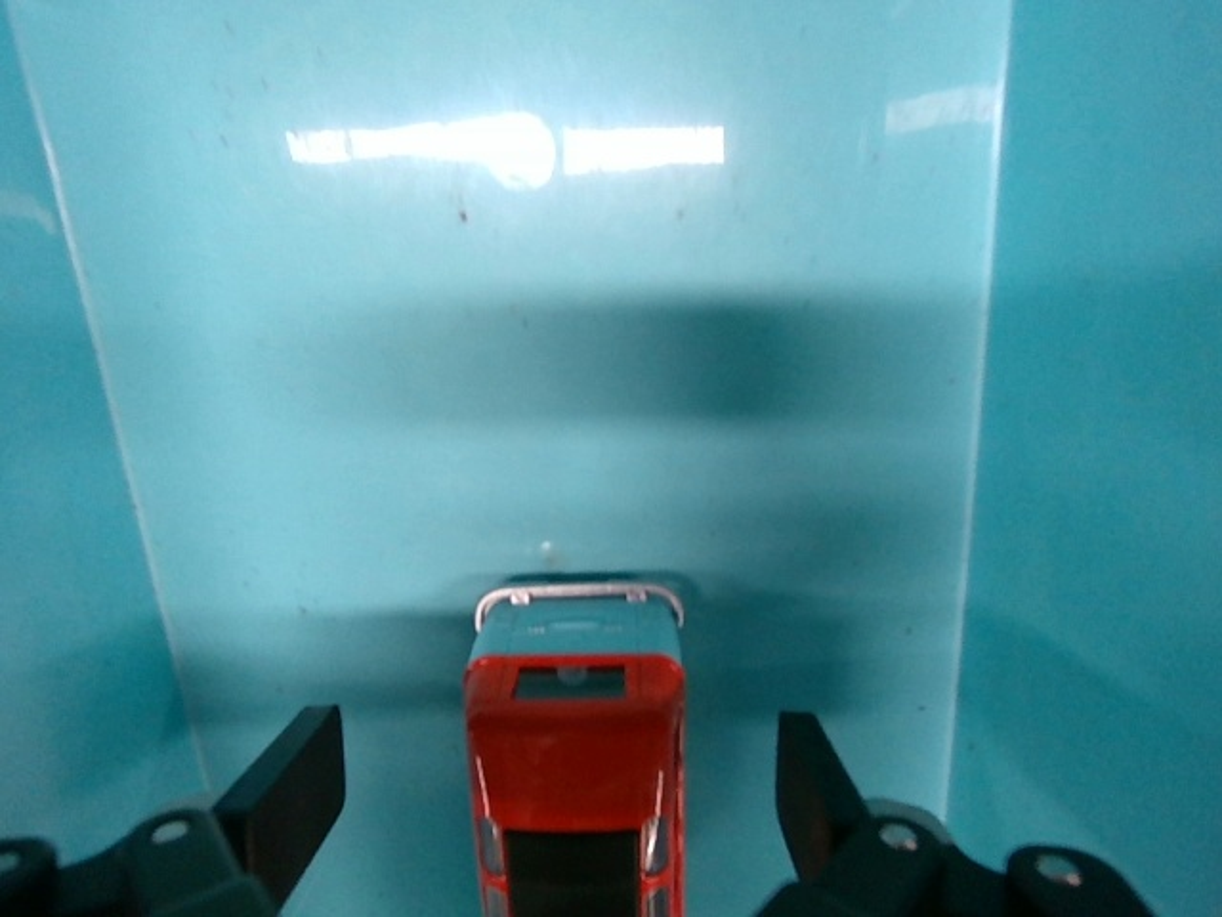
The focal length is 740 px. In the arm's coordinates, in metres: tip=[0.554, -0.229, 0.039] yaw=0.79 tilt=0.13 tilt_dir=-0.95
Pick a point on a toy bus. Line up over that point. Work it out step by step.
Toy bus: pixel (575, 669)
Going straight down, the gripper lands at: (567, 730)
Offset right in the image ≈ 0.002 m
Offset up in the image ≈ 0.015 m
Image right, in the arm's axes = (cos(yaw), sin(yaw)) = (cos(0.79), sin(0.79)) = (0.704, 0.710)
Image up, in the arm's axes = (-sin(yaw), cos(yaw)) = (-0.710, 0.704)
Move = offset right × image right + offset up × image up = 0.002 × (0.704, 0.710) + 0.015 × (-0.710, 0.704) = (-0.009, 0.012) m
New position = tip + move = (0.554, -0.229) + (-0.009, 0.012) = (0.545, -0.217) m
Distance to move = √((-0.009)² + 0.012²) = 0.015 m
Already lined up (within 0.02 m)? 0.015 < 0.02, so yes
